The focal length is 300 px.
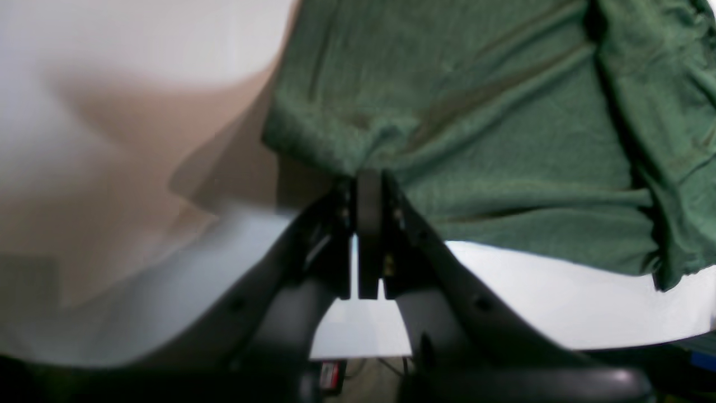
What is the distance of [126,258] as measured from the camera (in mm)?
129

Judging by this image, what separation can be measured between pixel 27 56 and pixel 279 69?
0.10 meters

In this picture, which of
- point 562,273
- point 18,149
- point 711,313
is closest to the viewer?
point 18,149

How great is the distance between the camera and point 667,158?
0.25 m

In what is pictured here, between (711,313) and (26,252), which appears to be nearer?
(26,252)

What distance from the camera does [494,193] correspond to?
0.19m

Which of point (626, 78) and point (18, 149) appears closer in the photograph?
point (18, 149)

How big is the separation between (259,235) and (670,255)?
340mm

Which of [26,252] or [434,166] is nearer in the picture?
[26,252]

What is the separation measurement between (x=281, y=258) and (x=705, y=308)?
1.660 feet

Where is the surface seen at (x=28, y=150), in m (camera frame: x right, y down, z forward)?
(-0.130, -0.021, 0.115)

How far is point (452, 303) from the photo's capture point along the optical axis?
0.06 m

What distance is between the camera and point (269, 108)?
0.474 ft

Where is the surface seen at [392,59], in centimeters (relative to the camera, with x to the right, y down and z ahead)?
(1.6, -8.2, 17.1)

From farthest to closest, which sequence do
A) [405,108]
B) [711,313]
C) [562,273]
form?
[711,313] → [562,273] → [405,108]

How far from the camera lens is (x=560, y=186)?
0.698 ft

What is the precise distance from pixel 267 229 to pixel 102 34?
0.10 m

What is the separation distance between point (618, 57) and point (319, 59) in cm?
23.1

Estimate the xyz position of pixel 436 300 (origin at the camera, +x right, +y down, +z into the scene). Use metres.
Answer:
(0.017, 0.022, 0.070)

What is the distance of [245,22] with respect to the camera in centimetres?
14.2

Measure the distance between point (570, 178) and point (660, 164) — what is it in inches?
3.63

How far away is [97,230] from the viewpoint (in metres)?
0.12

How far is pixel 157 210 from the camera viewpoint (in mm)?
133
